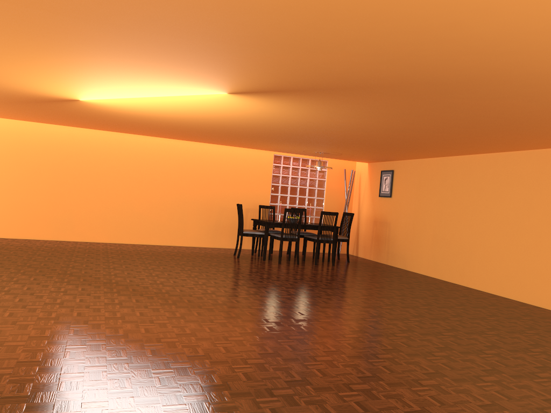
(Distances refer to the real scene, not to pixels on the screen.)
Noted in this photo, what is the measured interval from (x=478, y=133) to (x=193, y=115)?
9.36 ft

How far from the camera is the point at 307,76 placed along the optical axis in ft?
10.0

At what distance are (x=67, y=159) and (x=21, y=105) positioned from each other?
2.07 meters

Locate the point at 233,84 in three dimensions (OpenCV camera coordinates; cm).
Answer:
(-30, -88, 344)

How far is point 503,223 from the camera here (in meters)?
5.67

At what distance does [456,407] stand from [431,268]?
15.6 feet

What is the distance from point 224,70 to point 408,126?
2189mm

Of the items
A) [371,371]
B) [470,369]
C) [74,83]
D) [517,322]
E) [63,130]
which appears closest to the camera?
[371,371]

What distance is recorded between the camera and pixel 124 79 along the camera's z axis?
3600mm

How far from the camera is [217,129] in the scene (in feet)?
19.5

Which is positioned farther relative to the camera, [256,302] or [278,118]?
[278,118]

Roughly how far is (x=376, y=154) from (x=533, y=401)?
4.99 m

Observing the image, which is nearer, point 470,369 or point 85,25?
point 85,25

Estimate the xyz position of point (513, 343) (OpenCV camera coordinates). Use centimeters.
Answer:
(175, 101, 351)

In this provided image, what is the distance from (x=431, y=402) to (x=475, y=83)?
6.07ft

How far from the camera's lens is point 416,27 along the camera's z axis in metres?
2.09

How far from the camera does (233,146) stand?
305 inches

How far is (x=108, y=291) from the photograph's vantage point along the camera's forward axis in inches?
162

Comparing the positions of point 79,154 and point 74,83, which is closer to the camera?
point 74,83

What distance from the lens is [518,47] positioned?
222 centimetres

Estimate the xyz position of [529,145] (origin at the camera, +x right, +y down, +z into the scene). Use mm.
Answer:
(2701, -649, 5070)

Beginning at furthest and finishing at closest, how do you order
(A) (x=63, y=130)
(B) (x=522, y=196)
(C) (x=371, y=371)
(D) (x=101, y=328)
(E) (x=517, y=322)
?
(A) (x=63, y=130) > (B) (x=522, y=196) > (E) (x=517, y=322) > (D) (x=101, y=328) > (C) (x=371, y=371)

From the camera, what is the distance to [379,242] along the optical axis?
8115 mm
